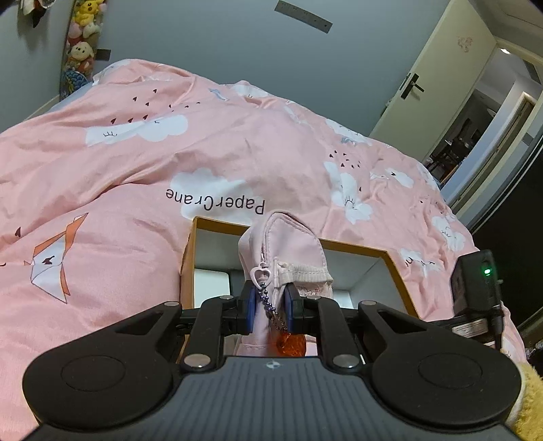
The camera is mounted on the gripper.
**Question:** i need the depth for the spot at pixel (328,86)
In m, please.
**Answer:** 1.715m.

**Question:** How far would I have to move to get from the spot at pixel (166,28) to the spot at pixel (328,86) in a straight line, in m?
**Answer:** 1.289m.

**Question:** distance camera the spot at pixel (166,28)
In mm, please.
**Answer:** 1199mm.

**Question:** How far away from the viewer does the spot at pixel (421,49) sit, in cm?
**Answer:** 149.6cm.

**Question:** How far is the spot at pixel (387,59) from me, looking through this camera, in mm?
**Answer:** 1571mm.

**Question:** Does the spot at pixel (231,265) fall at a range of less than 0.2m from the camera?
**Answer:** No.

